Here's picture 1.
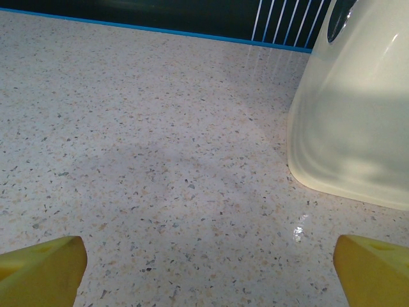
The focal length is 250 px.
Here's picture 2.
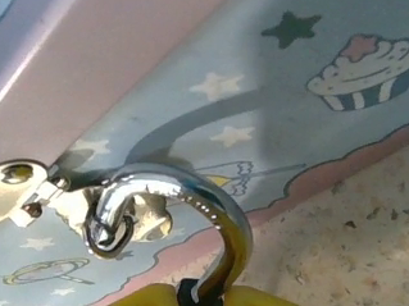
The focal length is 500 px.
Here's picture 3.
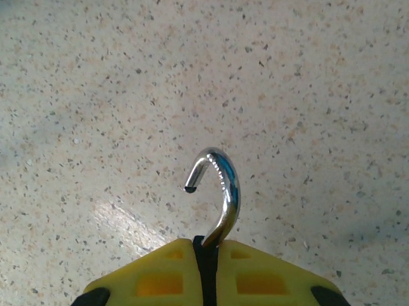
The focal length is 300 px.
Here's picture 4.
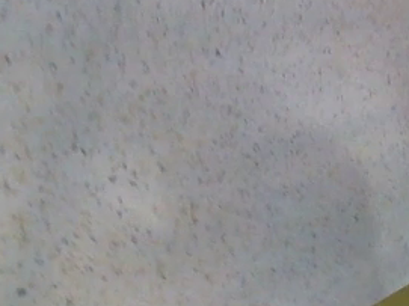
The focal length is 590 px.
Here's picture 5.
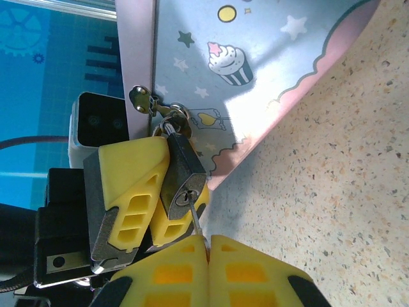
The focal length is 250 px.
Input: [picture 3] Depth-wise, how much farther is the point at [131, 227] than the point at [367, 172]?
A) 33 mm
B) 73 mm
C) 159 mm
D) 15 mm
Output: A) 33 mm
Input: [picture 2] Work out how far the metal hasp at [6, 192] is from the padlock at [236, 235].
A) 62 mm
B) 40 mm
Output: B) 40 mm
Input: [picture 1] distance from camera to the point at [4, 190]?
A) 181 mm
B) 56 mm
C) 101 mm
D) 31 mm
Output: A) 181 mm
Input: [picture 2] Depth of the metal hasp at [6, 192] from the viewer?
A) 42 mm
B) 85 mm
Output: B) 85 mm
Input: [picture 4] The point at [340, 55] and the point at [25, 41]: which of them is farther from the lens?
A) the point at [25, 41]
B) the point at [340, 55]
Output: B) the point at [340, 55]
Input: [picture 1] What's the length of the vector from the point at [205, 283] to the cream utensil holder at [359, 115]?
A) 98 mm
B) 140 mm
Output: B) 140 mm
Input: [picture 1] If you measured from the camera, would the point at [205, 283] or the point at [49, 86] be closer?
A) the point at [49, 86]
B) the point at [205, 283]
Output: B) the point at [205, 283]
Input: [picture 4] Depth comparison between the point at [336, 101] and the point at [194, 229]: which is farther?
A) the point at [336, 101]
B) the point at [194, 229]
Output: A) the point at [336, 101]
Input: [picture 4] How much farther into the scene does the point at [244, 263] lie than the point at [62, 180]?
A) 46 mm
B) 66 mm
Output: B) 66 mm
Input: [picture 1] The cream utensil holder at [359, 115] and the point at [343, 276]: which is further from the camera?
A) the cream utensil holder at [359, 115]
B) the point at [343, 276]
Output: A) the cream utensil holder at [359, 115]
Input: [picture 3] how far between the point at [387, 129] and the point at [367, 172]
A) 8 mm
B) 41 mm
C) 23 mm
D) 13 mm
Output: C) 23 mm
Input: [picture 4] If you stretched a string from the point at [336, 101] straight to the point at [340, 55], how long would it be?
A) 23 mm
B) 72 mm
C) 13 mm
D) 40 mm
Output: D) 40 mm
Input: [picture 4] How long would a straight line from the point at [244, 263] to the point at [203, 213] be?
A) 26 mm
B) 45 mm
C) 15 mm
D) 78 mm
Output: B) 45 mm
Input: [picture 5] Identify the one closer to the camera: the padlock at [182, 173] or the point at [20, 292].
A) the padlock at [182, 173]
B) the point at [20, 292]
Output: A) the padlock at [182, 173]
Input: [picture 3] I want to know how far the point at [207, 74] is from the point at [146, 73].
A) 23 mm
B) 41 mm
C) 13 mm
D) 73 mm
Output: B) 41 mm
